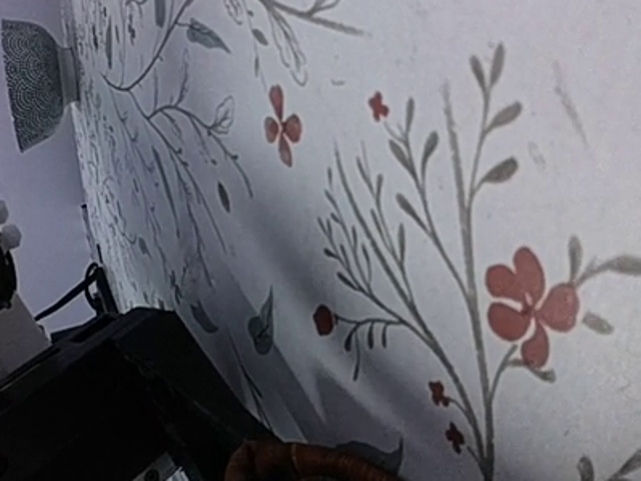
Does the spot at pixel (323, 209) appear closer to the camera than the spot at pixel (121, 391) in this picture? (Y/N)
Y
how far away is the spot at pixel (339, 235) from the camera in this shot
8.8 cm
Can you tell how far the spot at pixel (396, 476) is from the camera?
8.7 cm
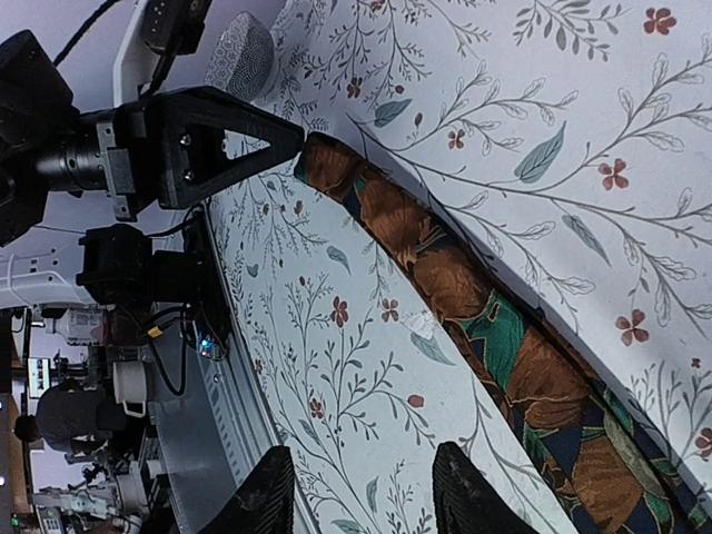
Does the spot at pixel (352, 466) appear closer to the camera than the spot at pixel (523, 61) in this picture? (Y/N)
N
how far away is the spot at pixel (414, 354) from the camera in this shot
20.3 cm
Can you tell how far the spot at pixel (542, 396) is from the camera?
13.5 cm
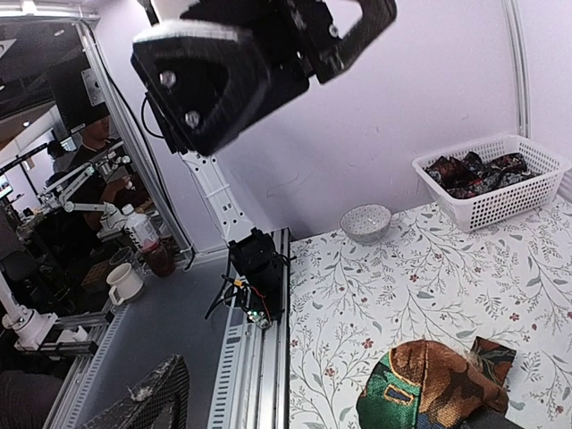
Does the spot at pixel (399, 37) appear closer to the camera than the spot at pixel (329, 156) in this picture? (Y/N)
Y
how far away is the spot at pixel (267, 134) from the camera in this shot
71.5 cm
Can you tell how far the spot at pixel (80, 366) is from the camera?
57.2 cm
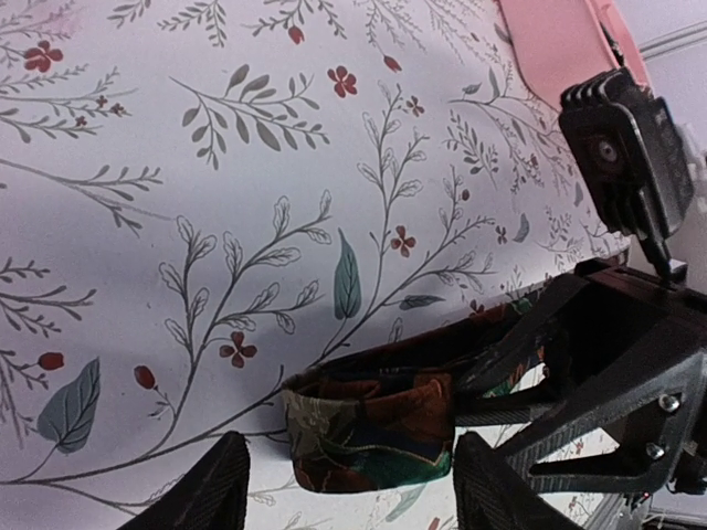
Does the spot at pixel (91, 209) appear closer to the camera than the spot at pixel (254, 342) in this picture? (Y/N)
Y
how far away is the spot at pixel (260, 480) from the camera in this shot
11.8 cm
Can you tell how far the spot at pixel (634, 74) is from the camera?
38.4 cm
